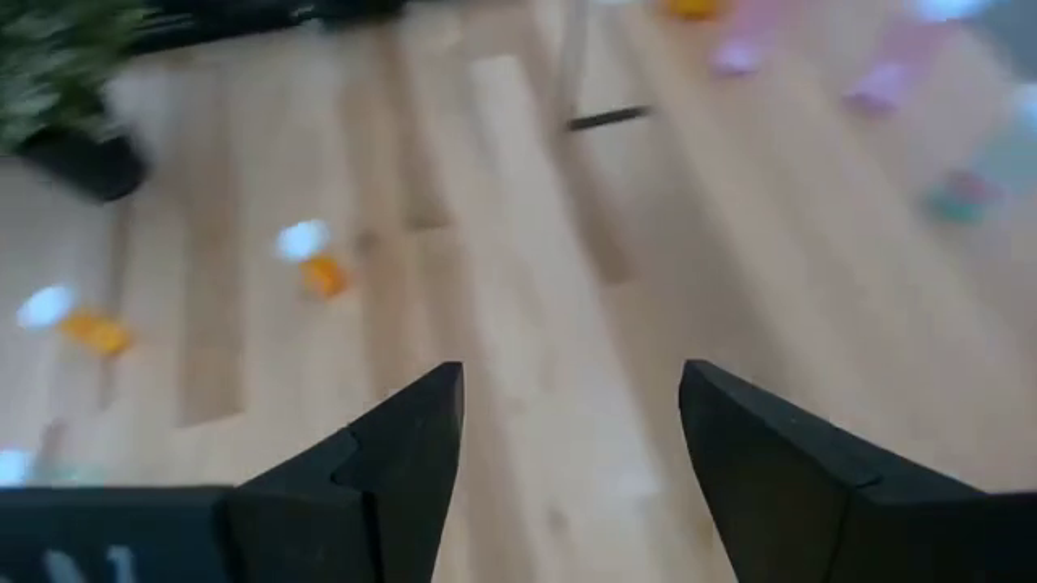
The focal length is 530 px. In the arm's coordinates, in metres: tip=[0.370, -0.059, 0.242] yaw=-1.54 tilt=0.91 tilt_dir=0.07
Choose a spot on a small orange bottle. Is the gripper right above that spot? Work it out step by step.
Small orange bottle: at (52, 310)
Spot straight below the gripper: (560, 533)
Offset right in the image: about -0.315 m
Offset up in the image: about 0.119 m
Image right, in the arm's axes = (cos(yaw), sin(yaw)) = (cos(-1.54), sin(-1.54)) = (0.031, -1.000)
Image up, in the arm's axes = (-sin(yaw), cos(yaw)) = (1.000, 0.031)
Move = offset right * image right + offset up * image up = -0.315 * (0.031, -1.000) + 0.119 * (1.000, 0.031) = (0.109, 0.319) m
Goal = tip + move = (0.370, -0.059) + (0.109, 0.319) = (0.479, 0.260) m
Distance to move = sqrt(0.109^2 + 0.319^2) = 0.337 m
Lined up (within 0.02 m)? 0.337 >= 0.02, so no
